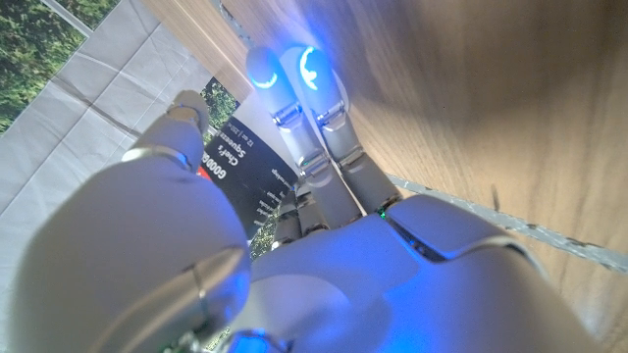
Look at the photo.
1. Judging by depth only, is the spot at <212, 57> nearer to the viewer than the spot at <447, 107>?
Nope.
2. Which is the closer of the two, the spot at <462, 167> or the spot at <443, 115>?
The spot at <443, 115>.
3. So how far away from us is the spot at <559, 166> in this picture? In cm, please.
8.6cm.
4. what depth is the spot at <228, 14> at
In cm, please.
17.4cm.
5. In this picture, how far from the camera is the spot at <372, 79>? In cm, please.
12.0cm.
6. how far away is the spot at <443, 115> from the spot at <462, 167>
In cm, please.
3.8cm.
